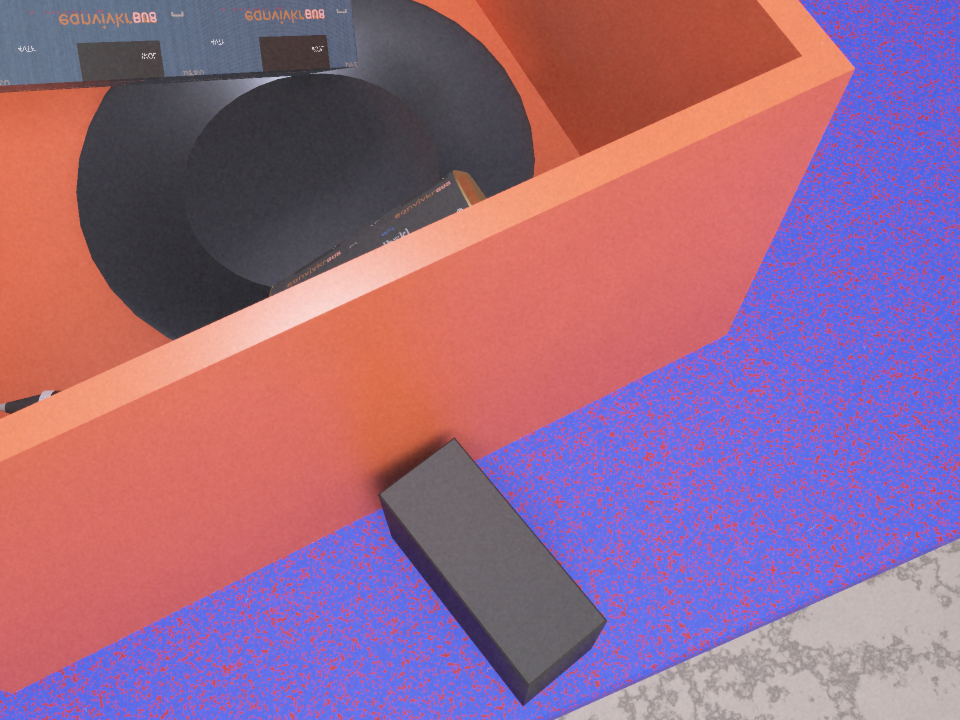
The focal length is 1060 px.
Depth to the point at (598, 67), please. In centimeters, please.
The photo places the point at (598, 67) at a depth of 54.2 cm.
Is the camera closer to the box at (490, 570) than to the point at (127, 170)? (Y/N)
Y
Between the box at (490, 570) and the point at (598, 67), how far is it (centimeters)?
The actual distance between the point at (598, 67) and the box at (490, 570) is close to 26.1 cm.
Would the point at (838, 328) be more than 40 cm from the camera in this shot? (Y/N)
Y
What's the z-distance of the point at (72, 94) from the camera (centimeters)?
The z-distance from the camera to the point at (72, 94) is 64.0 cm.
